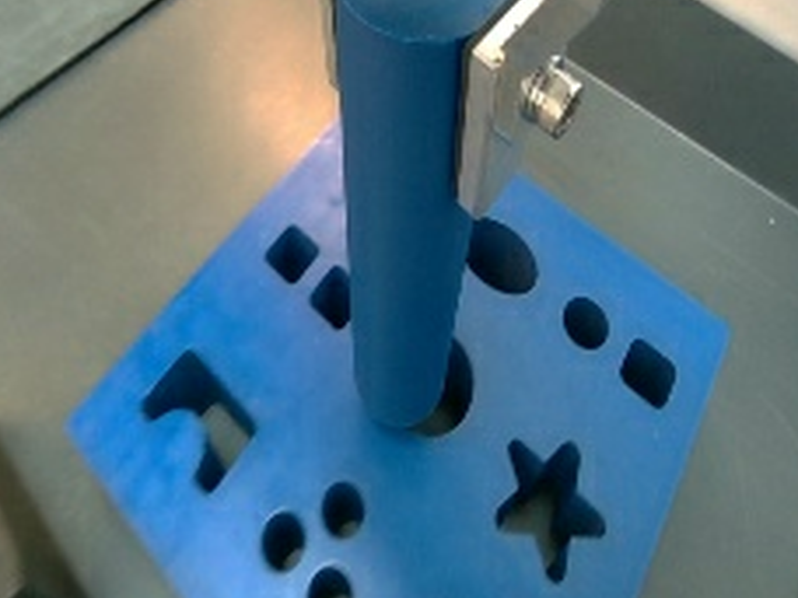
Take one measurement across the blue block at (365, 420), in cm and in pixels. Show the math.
Real size ≈ 24.7 cm
Edge pixels: (138, 339), (658, 526)
Size in the image = sqrt((658 - 138)^2 + (526 - 339)^2) = 553 px
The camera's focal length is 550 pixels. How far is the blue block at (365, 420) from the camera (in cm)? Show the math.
Depth = focal length * real size / size in the image = 550 * 24.7 / 553 = 24.6 cm
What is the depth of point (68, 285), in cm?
34.2
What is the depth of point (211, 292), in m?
0.281
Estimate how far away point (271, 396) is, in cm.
25.5
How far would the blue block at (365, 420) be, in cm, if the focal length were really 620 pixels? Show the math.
Depth = focal length * real size / size in the image = 620 * 24.7 / 553 = 27.7 cm
